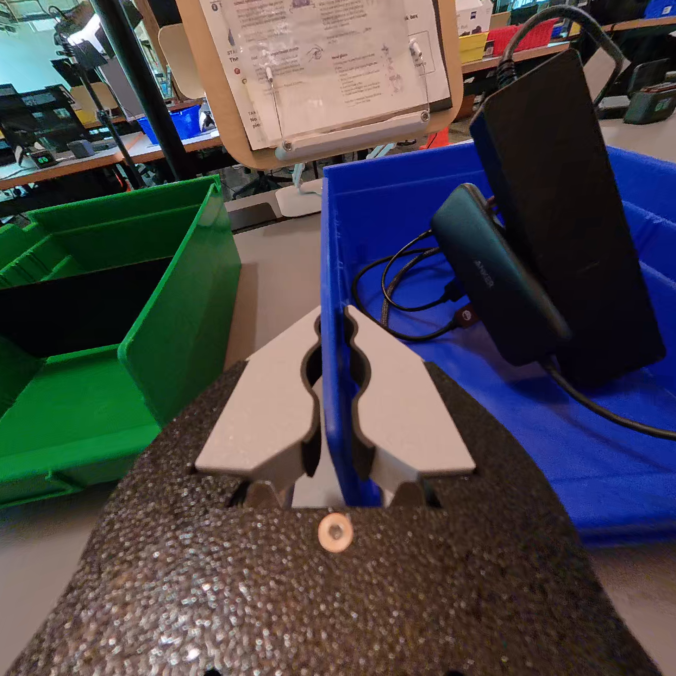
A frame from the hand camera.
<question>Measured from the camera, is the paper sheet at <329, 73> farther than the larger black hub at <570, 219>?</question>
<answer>Yes</answer>
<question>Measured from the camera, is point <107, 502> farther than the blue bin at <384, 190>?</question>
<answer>No</answer>
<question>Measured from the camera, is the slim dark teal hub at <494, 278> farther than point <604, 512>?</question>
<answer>Yes</answer>
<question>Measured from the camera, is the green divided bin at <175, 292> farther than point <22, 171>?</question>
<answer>No</answer>
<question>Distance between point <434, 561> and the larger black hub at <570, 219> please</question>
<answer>17.3 cm</answer>
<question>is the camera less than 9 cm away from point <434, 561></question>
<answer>Yes</answer>
